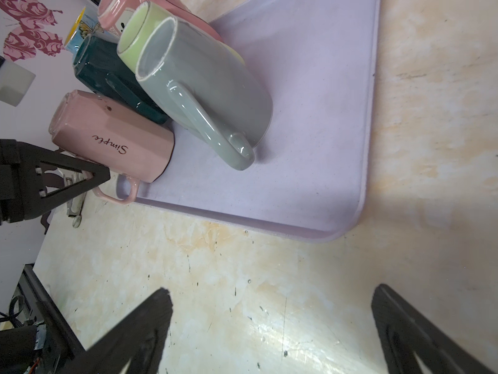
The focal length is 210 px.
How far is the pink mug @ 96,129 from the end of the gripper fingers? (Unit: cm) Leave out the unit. 26.6
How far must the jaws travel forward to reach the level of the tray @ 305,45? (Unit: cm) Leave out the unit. 19.1
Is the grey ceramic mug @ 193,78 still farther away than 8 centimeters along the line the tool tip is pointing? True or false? true
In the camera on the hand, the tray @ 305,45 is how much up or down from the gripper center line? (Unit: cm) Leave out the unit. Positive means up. 10.7
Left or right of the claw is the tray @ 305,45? right
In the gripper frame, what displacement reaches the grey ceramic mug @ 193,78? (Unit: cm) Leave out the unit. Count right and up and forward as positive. [-5.9, 8.1, 10.5]
